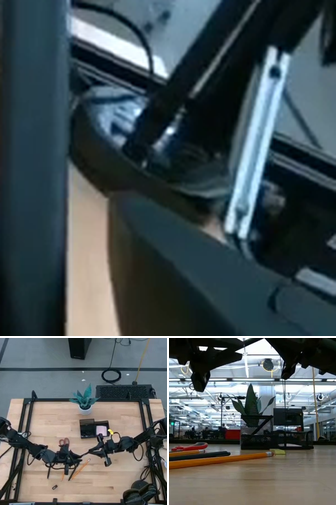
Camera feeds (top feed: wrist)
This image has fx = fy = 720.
For this image, determine the depth of the point at (143, 316). Give it in inches. Answer in JSON. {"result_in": 3.7}
Which is the closer of the two, the point at (328, 36) or the point at (297, 330)? Answer in JSON. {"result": "point at (297, 330)"}
Okay, the point at (103, 163) versus the point at (158, 252): which one's closer to the camera? Answer in JSON. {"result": "point at (158, 252)"}
What is the Euclidean distance between the point at (328, 36) and the point at (103, 163) in inches? Answer in JSON. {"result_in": 6.5}
Tell me the distance between the camera and the point at (36, 216). Give it in inches. Answer in JSON. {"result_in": 3.6}
For this image, determine the depth of the point at (134, 210). Give it in inches. Answer in JSON. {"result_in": 3.9}
Not the pixel distance, the real one: how far is the point at (158, 252) from the point at (134, 210) in inches? Answer in JSON. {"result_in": 0.6}
Estimate the true distance between the point at (36, 216) and the point at (297, 330). Give it in inches. Answer in JSON. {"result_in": 1.4}
